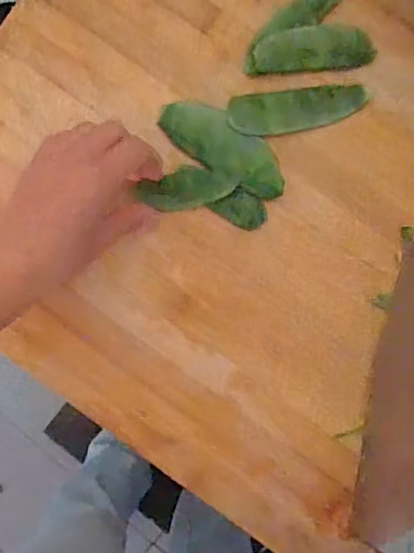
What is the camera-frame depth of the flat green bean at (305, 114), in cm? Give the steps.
Edges: (227, 117), (367, 101)
Physical size across the line of sight ≈ 9.4 cm
Size in pixels = √((367 − 227)² + (117 − 101)²) = 141 px
Focal length ≈ 600 px
Distance from the camera = focal length × physical size ÷ size in pixels = 600 × 9.4 ÷ 141 = 40.0 cm
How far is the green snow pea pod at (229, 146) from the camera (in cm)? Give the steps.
Edges: (164, 106), (284, 185)
Physical size across the line of sight ≈ 9.6 cm
Size in pixels = √((284 − 164)² + (185 − 106)²) = 144 px
Distance from the camera = focal length × physical size ÷ size in pixels = 600 × 9.6 ÷ 144 = 40.0 cm
